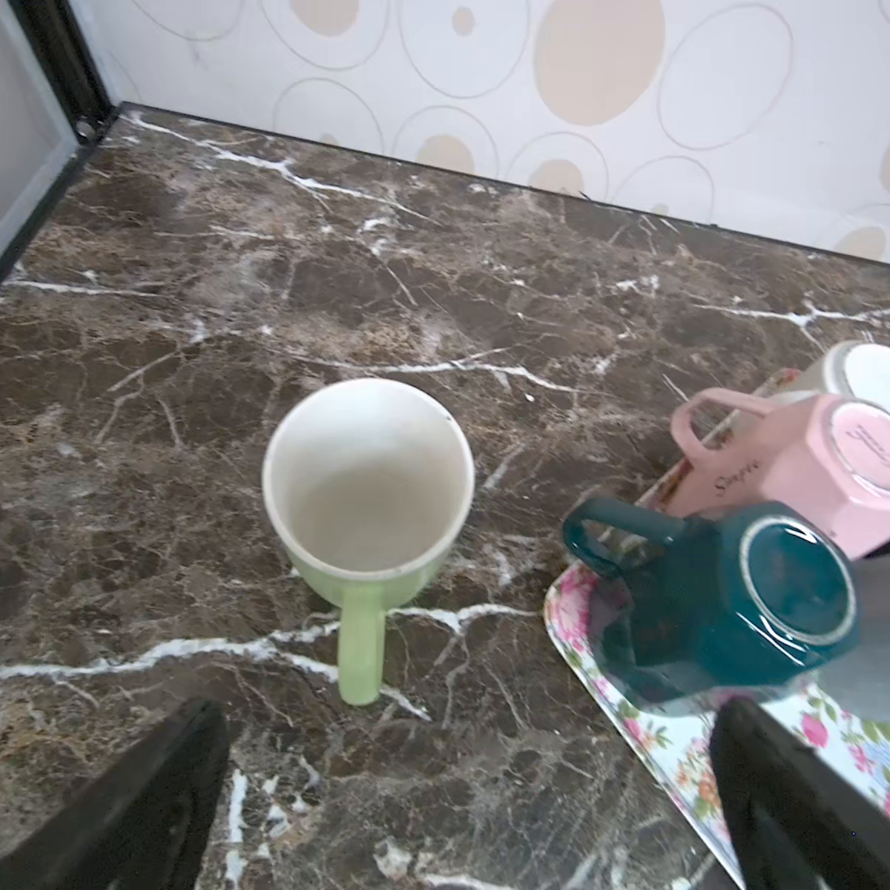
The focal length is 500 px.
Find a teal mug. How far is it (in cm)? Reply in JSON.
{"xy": [723, 604], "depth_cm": 18.7}
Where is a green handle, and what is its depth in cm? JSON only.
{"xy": [363, 616], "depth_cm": 18.3}
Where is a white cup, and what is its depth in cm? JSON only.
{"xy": [363, 424], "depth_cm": 22.9}
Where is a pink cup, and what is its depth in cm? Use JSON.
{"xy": [827, 455], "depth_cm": 22.5}
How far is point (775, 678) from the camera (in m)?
0.188
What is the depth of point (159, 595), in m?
0.260
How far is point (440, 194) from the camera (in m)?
0.442
